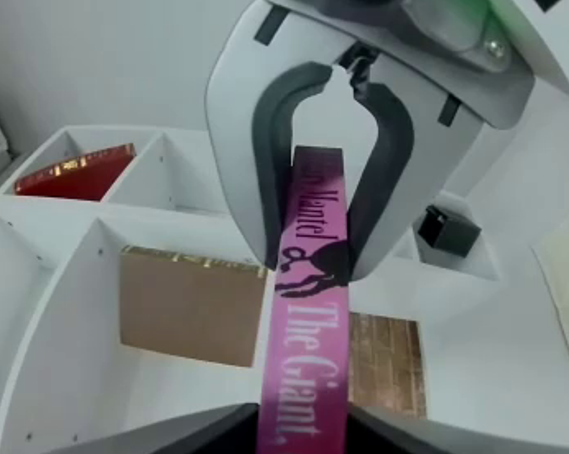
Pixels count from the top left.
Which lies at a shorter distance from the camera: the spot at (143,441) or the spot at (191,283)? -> the spot at (143,441)
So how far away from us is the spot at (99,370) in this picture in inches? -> 14.3 inches
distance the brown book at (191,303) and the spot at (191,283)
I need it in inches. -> 1.2 inches
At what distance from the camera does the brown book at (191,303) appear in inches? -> 13.4 inches
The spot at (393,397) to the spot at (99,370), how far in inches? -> 27.7 inches
